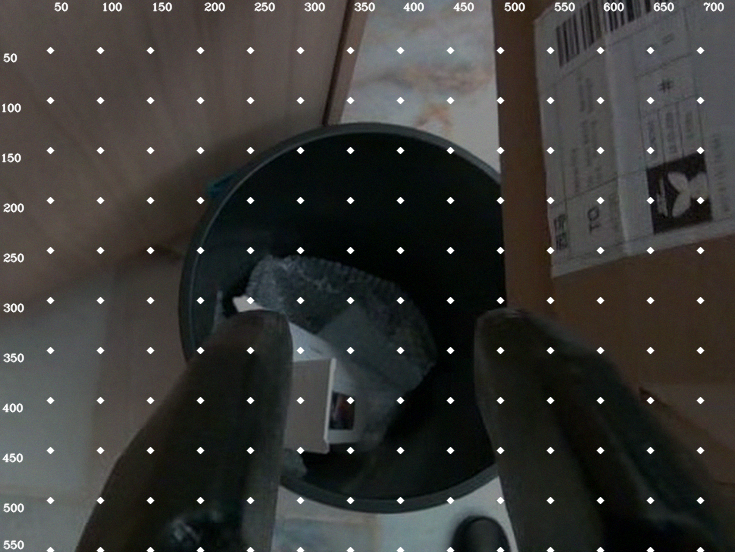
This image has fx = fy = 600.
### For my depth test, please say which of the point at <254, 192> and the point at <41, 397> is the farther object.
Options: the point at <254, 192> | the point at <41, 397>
the point at <41, 397>

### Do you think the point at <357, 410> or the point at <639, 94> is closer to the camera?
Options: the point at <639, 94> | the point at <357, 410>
the point at <639, 94>

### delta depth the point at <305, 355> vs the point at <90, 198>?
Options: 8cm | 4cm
8cm

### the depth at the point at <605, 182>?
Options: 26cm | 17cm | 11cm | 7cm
17cm

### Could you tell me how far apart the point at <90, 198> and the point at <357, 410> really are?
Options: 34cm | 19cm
34cm

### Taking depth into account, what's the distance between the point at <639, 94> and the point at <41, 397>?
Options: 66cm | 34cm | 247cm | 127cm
66cm

